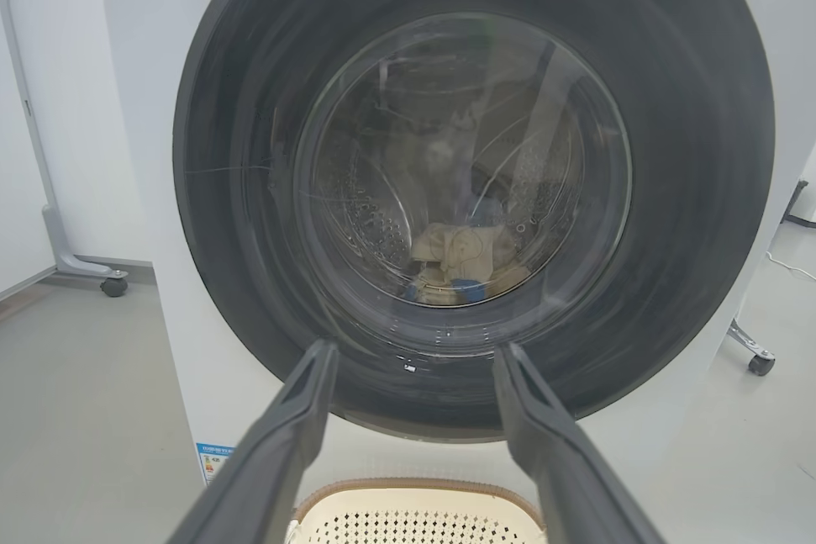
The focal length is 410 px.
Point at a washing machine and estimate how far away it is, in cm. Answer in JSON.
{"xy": [605, 133], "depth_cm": 34.4}
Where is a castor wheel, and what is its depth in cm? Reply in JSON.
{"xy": [113, 287], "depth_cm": 113.9}
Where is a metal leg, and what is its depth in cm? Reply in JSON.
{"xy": [762, 362], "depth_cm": 104.1}
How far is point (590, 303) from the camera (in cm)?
40.0
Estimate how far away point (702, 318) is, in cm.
36.2
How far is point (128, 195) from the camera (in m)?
1.061
